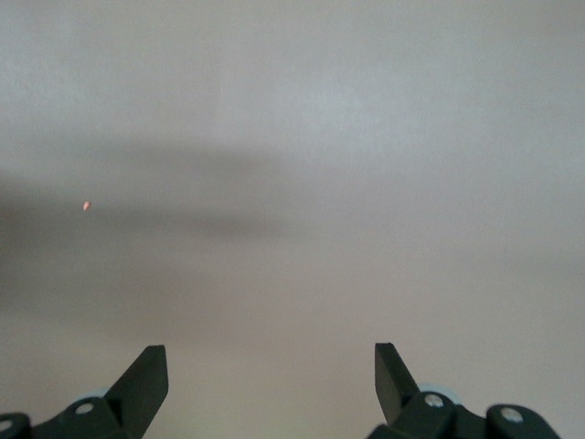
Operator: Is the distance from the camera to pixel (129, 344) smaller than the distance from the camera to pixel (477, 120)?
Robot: no
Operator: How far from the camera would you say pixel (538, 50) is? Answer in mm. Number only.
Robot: 486
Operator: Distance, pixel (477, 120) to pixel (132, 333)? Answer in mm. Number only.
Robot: 635
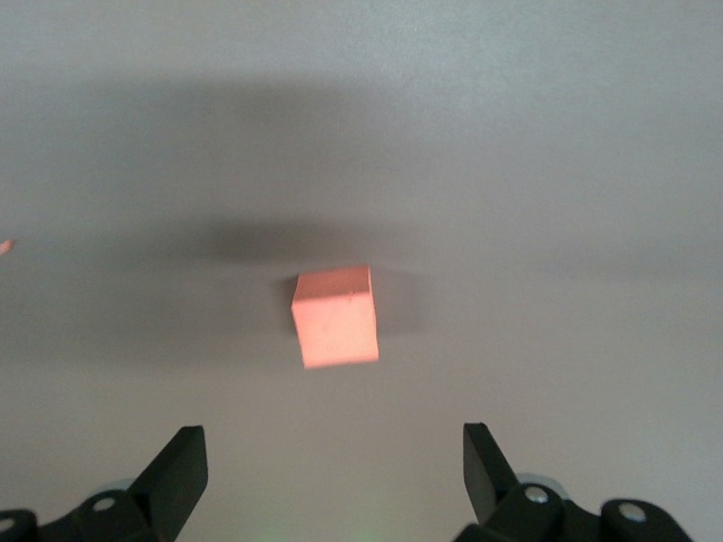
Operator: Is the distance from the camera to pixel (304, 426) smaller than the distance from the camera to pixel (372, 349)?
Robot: no
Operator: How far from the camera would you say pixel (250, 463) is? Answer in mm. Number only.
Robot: 493
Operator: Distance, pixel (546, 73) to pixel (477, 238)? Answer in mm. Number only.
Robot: 136
